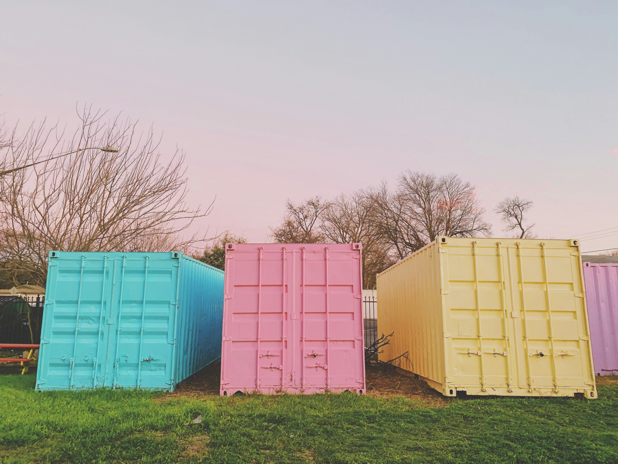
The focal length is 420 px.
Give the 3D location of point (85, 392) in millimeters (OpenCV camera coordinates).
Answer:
(-4267, 3060, 8078)

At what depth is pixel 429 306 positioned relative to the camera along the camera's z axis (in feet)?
28.7

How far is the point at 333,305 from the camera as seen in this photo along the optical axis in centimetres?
843

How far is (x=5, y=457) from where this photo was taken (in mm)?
5016

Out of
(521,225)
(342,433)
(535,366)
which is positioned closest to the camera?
(342,433)

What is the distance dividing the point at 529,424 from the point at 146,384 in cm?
686

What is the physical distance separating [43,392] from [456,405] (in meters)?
7.81

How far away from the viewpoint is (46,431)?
5848 millimetres

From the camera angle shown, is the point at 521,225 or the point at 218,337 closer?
the point at 218,337

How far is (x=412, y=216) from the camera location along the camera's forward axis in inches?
1465

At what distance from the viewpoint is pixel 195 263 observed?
33.8 feet

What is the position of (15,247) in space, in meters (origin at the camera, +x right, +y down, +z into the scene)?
(-8.61, 0.45, 12.41)

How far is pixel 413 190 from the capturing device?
124 feet

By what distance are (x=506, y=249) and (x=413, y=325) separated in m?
2.89

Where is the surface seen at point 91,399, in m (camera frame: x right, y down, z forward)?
(-3.89, 2.99, 7.58)

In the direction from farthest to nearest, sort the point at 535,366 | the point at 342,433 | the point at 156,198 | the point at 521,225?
the point at 521,225 > the point at 156,198 > the point at 535,366 > the point at 342,433

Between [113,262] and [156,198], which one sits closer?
[113,262]

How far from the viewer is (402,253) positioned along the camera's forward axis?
37000mm

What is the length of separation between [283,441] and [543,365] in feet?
17.2

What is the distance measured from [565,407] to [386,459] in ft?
13.9

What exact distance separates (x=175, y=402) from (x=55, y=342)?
304 centimetres

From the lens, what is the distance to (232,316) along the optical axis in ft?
27.4

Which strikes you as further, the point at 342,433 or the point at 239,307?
the point at 239,307
